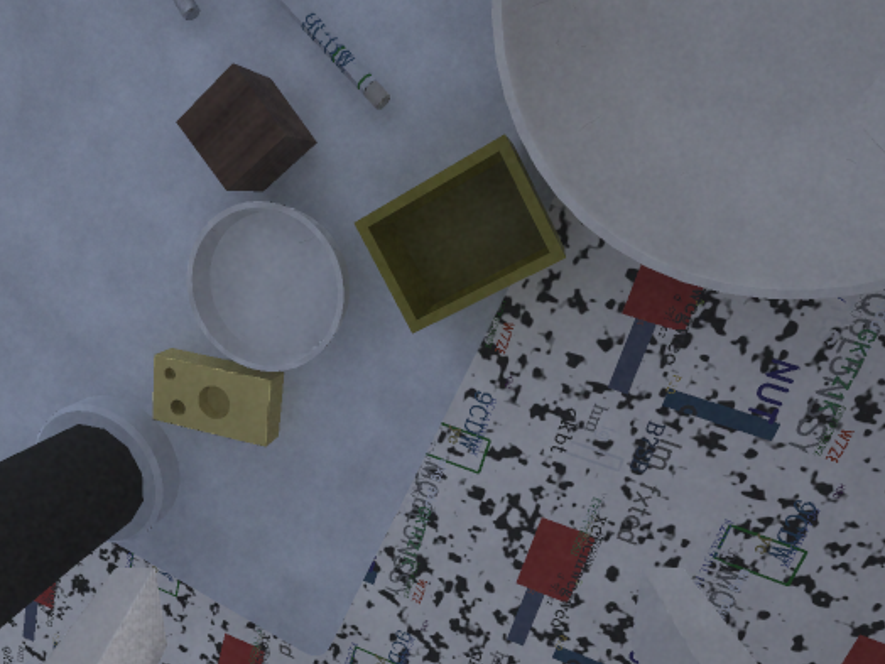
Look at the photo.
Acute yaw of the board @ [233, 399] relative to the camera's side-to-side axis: 9 deg
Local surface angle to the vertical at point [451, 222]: 90 deg
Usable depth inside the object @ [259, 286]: 1.4 cm
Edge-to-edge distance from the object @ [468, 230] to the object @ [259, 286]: 2.5 cm
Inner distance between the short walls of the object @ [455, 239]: 6.1 cm
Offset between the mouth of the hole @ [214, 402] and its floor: 0.9 cm
